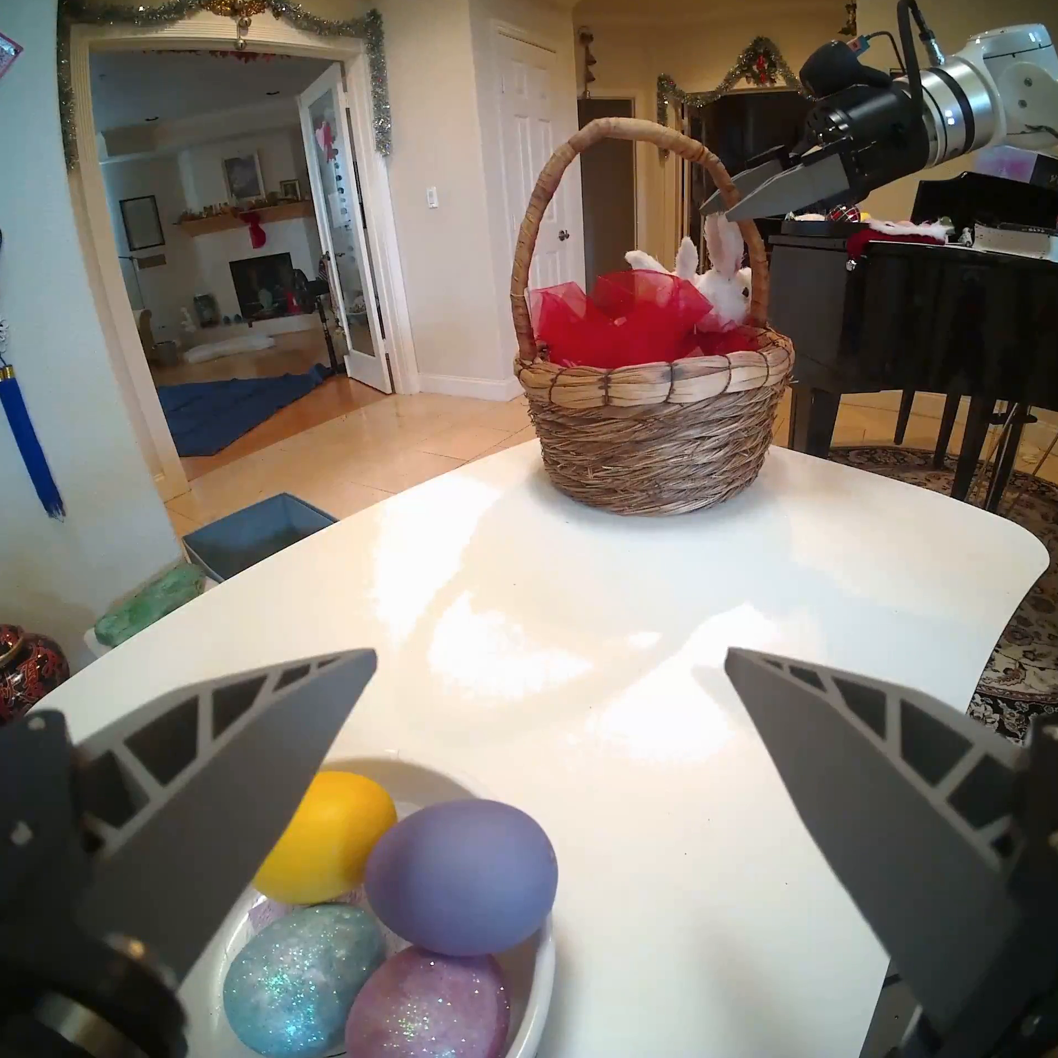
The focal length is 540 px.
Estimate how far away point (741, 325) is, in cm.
43.3
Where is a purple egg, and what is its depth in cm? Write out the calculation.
Pixel: (463, 877)
Endpoints: (460, 800), (460, 955)
Size in pixels = 955 - 800 = 155 px
Actual size: about 3.9 cm
Depth = focal length * actual size / size in pixels = 540 * 3.9 / 155 = 13.6 cm
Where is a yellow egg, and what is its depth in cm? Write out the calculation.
Pixel: (344, 812)
Endpoints: (293, 903), (368, 779)
Size in pixels = sqrt((368 - 293)^2 + (903 - 779)^2) = 145 px
Actual size: about 4.4 cm
Depth = focal length * actual size / size in pixels = 540 * 4.4 / 145 = 16.4 cm
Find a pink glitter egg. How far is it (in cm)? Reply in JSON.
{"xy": [423, 1003], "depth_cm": 11.7}
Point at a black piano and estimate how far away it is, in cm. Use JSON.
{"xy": [887, 303], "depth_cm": 102.2}
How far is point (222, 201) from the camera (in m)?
4.45
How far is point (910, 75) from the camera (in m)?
0.31
